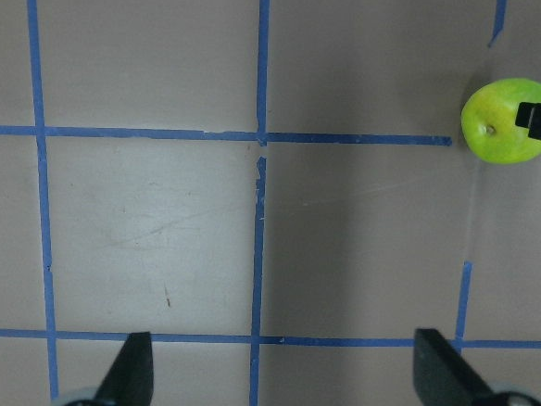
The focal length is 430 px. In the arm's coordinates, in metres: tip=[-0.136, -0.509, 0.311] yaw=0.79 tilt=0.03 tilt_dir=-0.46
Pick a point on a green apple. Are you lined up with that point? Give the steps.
Green apple: pixel (488, 116)
Going straight down, the gripper lands at: (257, 197)
Offset right in the picture ≈ 0.220 m
Offset up in the picture ≈ 0.082 m
Picture right, in the arm's axes = (cos(yaw), sin(yaw)) = (cos(0.79), sin(0.79)) = (0.704, 0.710)
Picture up, in the arm's axes = (-sin(yaw), cos(yaw)) = (-0.710, 0.704)
Move = offset right × picture right + offset up × picture up = 0.220 × (0.704, 0.710) + 0.082 × (-0.710, 0.704) = (0.097, 0.214) m
New position = tip + move = (-0.136, -0.509) + (0.097, 0.214) = (-0.039, -0.295) m
Length of the move = √(0.097² + 0.214²) = 0.235 m
Lined up (within 0.02 m)? 0.235 ≥ 0.02, so no
